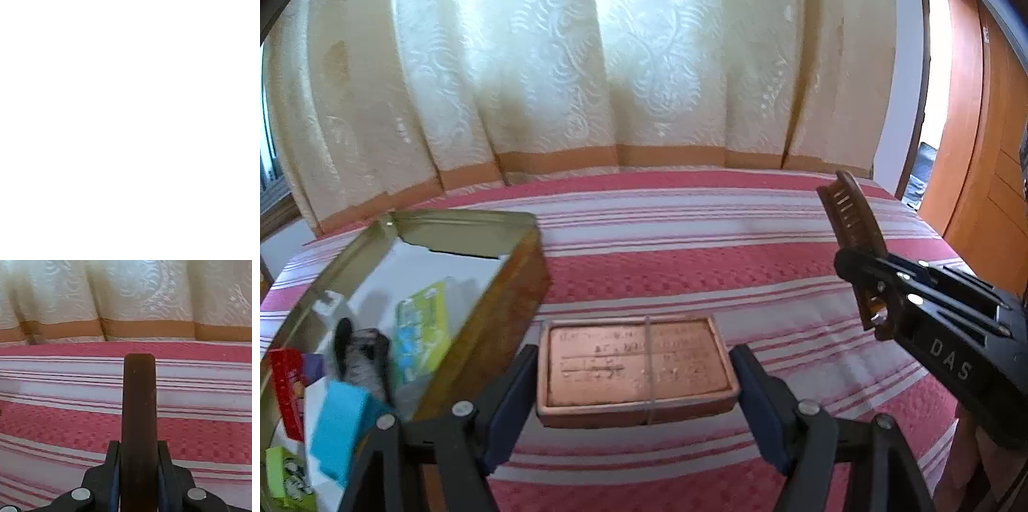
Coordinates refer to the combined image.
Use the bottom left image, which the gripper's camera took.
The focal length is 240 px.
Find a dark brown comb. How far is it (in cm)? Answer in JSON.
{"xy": [138, 449], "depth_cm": 10.1}
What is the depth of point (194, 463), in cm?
18.1
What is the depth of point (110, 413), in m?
0.243
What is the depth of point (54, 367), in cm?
33.6
